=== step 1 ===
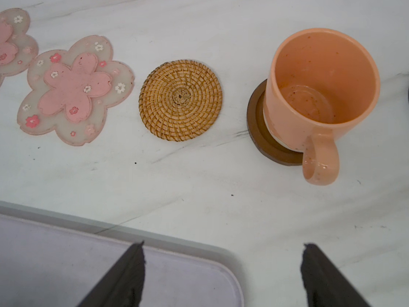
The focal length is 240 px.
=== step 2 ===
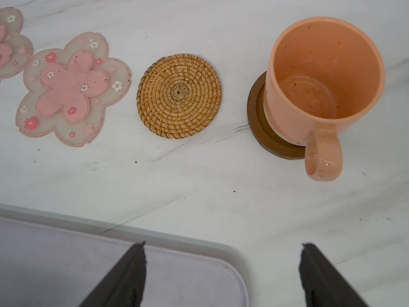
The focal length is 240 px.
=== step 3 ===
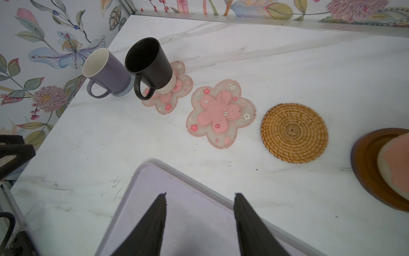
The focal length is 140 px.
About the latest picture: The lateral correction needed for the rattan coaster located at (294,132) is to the right.
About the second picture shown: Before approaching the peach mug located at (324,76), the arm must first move 109 millimetres right and 11 millimetres up.
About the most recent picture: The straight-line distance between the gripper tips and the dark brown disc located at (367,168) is 273 millimetres.
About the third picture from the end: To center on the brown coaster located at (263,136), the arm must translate right.
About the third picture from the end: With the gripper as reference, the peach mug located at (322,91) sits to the right.
